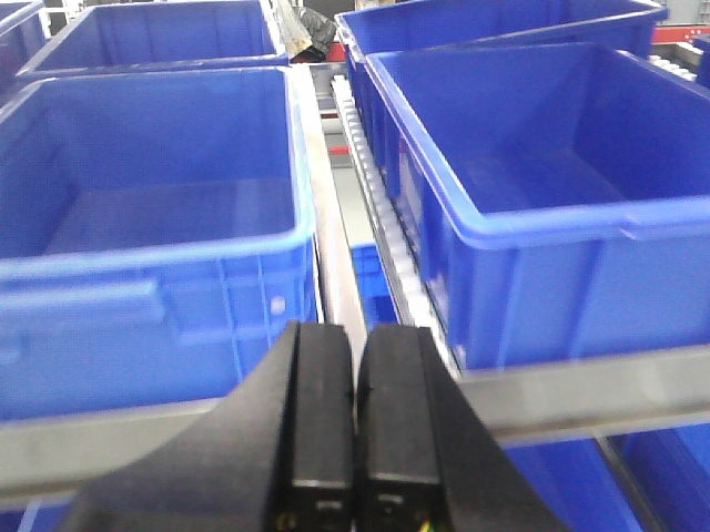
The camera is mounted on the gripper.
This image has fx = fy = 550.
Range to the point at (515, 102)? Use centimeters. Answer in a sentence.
The point at (515, 102) appears at a camera distance of 81.3 cm.
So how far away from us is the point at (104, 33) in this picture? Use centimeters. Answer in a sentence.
In camera coordinates, the point at (104, 33) has a depth of 114.0 cm.
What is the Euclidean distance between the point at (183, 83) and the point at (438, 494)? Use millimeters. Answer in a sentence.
distance from the point at (183, 83) to the point at (438, 494) is roughly 701 mm
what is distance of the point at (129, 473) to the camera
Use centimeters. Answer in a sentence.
In camera coordinates, the point at (129, 473) has a depth of 6.7 cm.
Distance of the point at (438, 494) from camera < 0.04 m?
no
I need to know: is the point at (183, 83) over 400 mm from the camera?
yes
